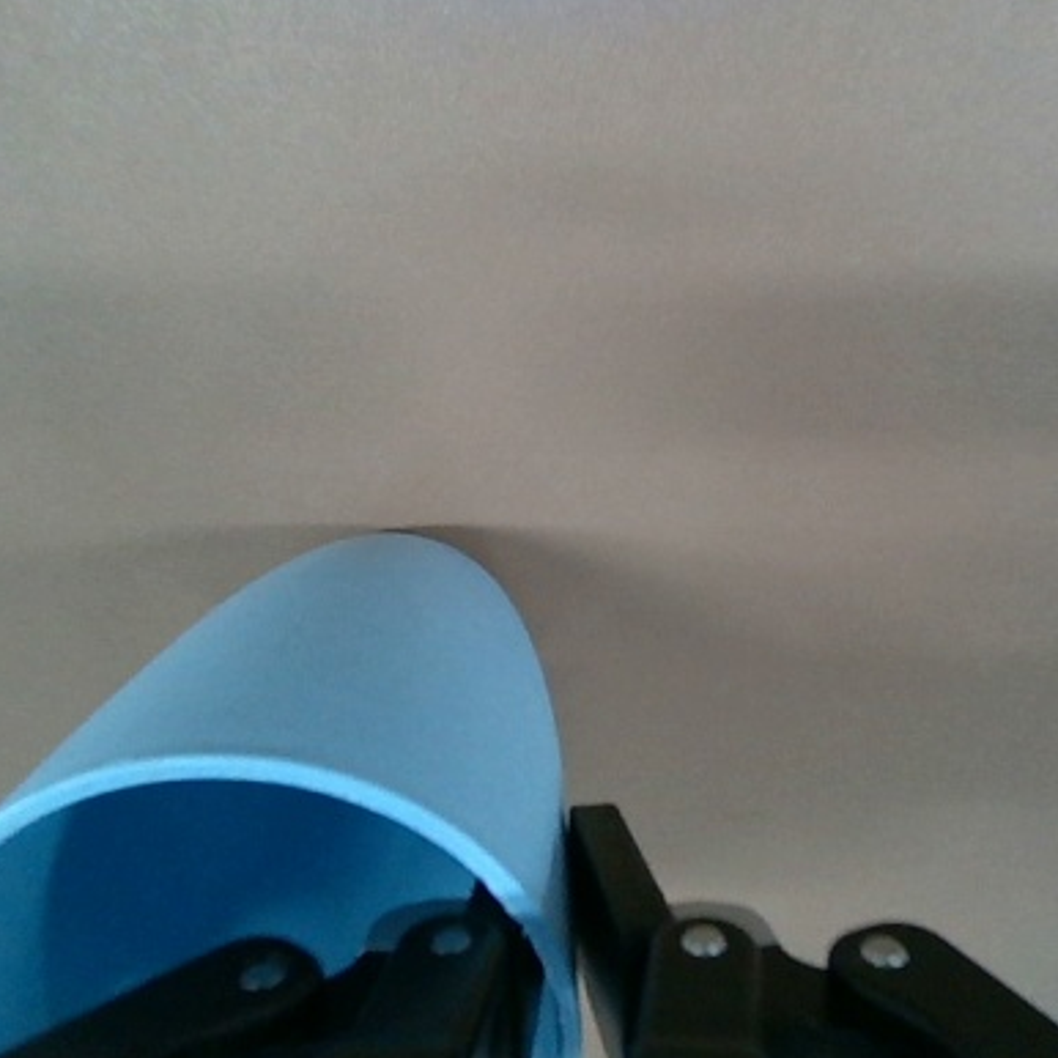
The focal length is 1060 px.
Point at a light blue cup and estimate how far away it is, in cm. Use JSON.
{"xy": [333, 760], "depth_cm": 11.7}
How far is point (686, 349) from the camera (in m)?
0.21
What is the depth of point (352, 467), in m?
0.21
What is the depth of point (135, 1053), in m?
0.10
